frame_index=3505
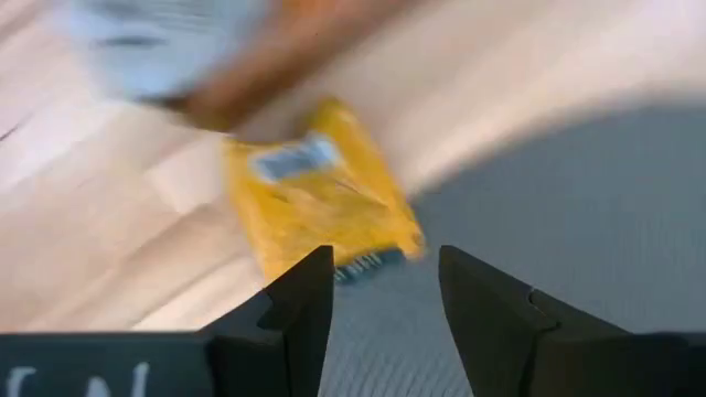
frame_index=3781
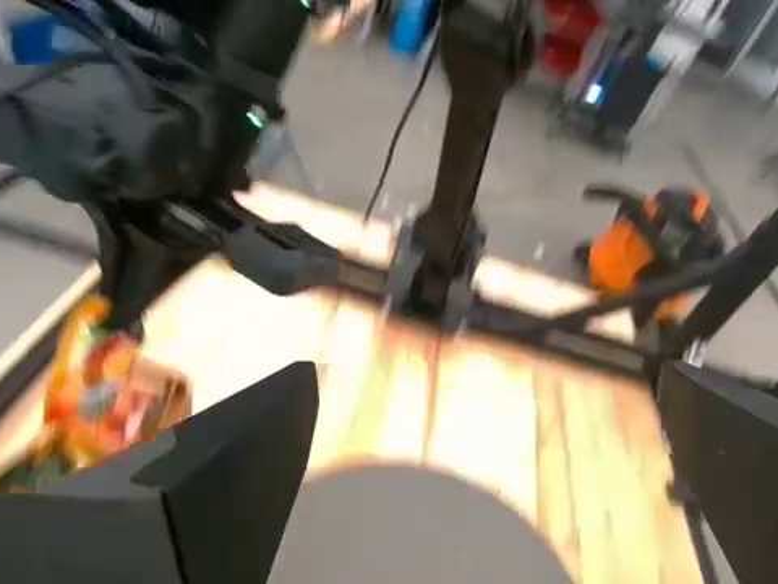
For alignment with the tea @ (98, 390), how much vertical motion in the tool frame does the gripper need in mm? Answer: 85 millimetres down
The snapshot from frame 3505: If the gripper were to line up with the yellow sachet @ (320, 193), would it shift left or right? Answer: Left
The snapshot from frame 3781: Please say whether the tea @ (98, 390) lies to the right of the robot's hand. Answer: No
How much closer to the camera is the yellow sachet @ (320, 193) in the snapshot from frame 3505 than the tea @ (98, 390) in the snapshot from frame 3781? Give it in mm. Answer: 139 millimetres
